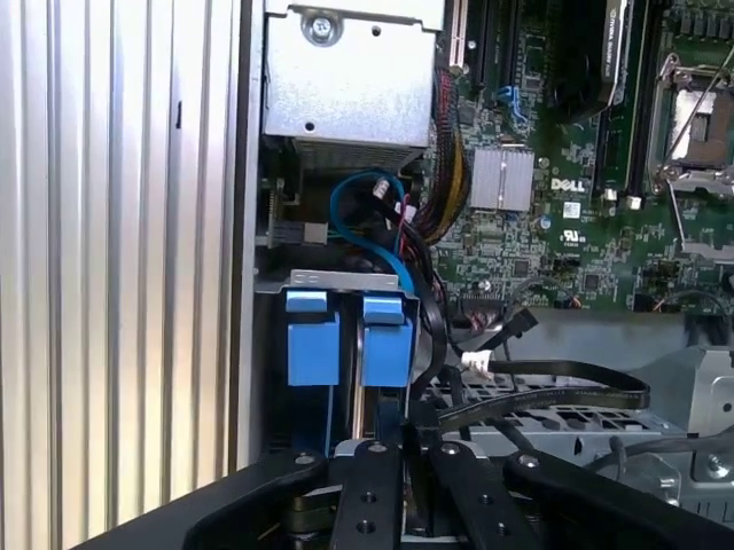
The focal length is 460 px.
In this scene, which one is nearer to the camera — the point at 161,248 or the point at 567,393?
the point at 567,393

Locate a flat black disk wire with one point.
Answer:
(557, 397)

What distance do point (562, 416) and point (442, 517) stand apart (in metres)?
0.22

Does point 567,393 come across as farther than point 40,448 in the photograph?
No

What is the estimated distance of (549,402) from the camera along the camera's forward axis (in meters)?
0.18

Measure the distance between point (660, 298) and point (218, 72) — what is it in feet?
1.21

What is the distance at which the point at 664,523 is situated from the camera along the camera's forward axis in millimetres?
82

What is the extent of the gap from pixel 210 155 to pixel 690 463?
37.4cm

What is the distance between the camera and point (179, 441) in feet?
1.12

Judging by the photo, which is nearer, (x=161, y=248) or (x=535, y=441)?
(x=535, y=441)

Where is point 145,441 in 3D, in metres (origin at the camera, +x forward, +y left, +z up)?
(0.338, 0.168, -0.122)

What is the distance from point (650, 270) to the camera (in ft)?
1.11

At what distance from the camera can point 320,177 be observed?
0.837ft

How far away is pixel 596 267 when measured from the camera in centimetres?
34.0

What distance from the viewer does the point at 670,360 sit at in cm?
29.1

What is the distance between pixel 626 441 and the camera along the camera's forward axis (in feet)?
0.86

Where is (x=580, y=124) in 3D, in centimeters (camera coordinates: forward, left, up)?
(32.4, -15.3, 11.2)

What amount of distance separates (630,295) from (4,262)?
457 millimetres

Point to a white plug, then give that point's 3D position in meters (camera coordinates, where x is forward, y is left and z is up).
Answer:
(476, 364), at (0.318, -0.076, -0.060)
